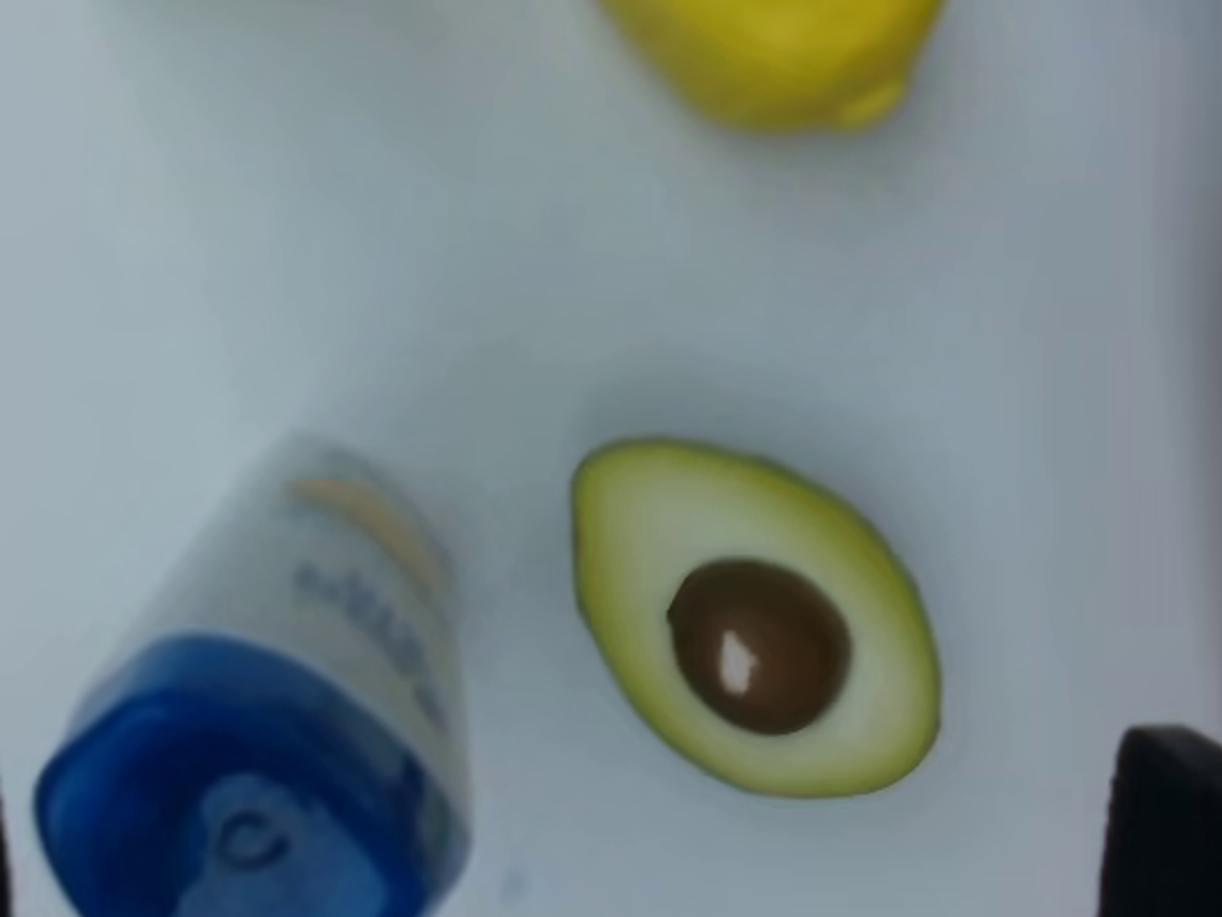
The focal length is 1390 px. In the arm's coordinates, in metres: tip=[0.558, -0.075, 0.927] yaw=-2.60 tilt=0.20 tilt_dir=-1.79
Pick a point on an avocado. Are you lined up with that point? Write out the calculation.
Avocado: pixel (756, 617)
Going straight down, the gripper lands at: (414, 368)
Offset right in the image ≈ 0.063 m
Offset up in the image ≈ -0.041 m
Image right, in the arm's axes = (cos(yaw), sin(yaw)) = (cos(-2.60), sin(-2.60)) = (-0.857, -0.516)
Image up, in the arm's axes = (-sin(yaw), cos(yaw)) = (0.516, -0.857)
Move = offset right × image right + offset up × image up = 0.063 × (-0.857, -0.516) + (-0.041) × (0.516, -0.857) = (-0.075, 0.003) m
Target = tip + move = (0.558, -0.075) + (-0.075, 0.003) = (0.483, -0.072) m
Distance to move = √((-0.075)² + 0.003²) = 0.075 m
Lined up (within 0.02 m)? 0.075 ≥ 0.02, so no
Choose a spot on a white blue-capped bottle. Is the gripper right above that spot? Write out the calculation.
White blue-capped bottle: pixel (252, 802)
Going straight down, the gripper lands at: (414, 368)
Offset right in the image ≈ -0.029 m
Offset up in the image ≈ -0.017 m
Image right, in the arm's axes = (cos(yaw), sin(yaw)) = (cos(-2.60), sin(-2.60)) = (-0.857, -0.516)
Image up, in the arm's axes = (-sin(yaw), cos(yaw)) = (0.516, -0.857)
Move = offset right × image right + offset up × image up = -0.029 × (-0.857, -0.516) + (-0.017) × (0.516, -0.857) = (0.016, 0.030) m
Target = tip + move = (0.558, -0.075) + (0.016, 0.030) = (0.574, -0.045) m
Distance to move = √(0.016² + 0.030²) = 0.034 m
Lined up (within 0.02 m)? 0.034 ≥ 0.02, so no
